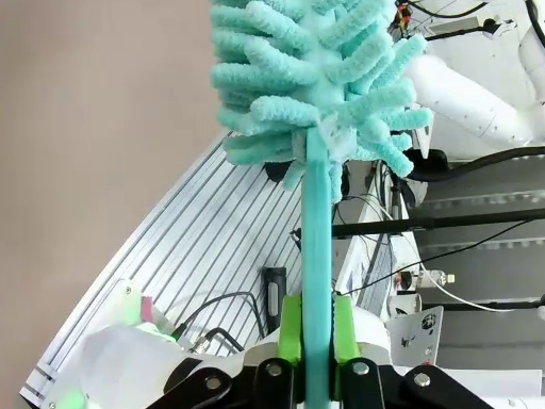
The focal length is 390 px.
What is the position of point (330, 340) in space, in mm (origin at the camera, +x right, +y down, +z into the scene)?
(19, 45, 120)

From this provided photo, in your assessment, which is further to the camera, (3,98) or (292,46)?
(3,98)

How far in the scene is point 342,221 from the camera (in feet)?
3.660

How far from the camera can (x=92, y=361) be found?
1.495 feet

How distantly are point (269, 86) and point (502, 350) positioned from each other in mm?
2808

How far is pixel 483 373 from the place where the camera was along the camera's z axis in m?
0.528

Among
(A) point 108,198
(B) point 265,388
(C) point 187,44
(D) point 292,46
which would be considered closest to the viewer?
(B) point 265,388

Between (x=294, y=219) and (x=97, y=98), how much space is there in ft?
2.144

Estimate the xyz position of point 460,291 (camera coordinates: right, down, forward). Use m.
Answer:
(1.470, 0.682, 2.728)

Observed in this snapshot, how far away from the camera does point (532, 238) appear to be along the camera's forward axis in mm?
2647

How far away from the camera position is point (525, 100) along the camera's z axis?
2.955 m

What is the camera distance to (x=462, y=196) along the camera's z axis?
11.280ft

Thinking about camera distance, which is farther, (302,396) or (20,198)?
(20,198)

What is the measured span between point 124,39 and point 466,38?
3335 mm

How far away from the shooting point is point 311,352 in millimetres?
118

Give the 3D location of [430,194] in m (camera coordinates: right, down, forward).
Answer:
(1.598, -0.107, 3.683)

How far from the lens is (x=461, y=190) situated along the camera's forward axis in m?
3.512

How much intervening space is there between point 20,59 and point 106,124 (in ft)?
0.409

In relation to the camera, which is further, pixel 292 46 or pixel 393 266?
pixel 393 266

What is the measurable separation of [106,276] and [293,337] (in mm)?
481

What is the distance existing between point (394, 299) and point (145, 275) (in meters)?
0.894

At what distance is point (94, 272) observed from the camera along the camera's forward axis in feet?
1.216

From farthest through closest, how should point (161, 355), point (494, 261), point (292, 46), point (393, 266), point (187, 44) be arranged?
point (494, 261) → point (393, 266) → point (187, 44) → point (161, 355) → point (292, 46)
